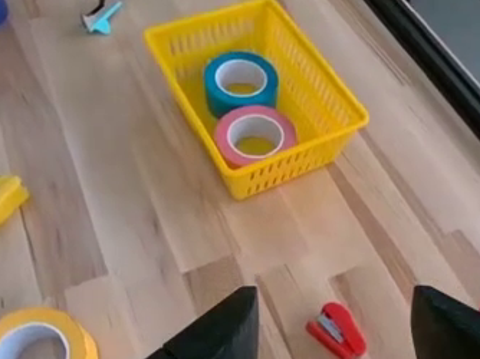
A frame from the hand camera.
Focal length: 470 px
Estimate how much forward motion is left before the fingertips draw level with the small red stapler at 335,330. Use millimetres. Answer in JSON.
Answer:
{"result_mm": 157}
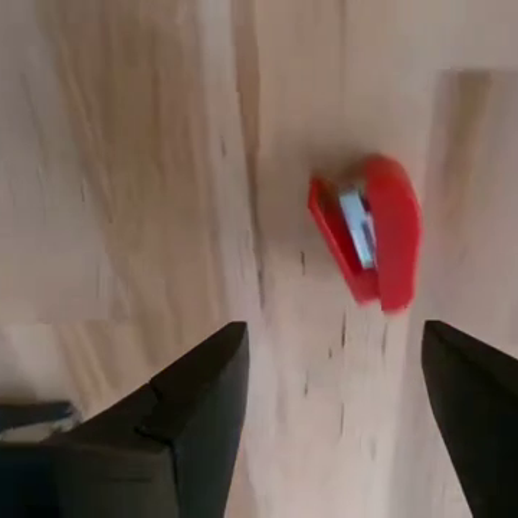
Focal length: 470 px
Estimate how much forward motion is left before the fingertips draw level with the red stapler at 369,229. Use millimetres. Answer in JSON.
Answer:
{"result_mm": 17}
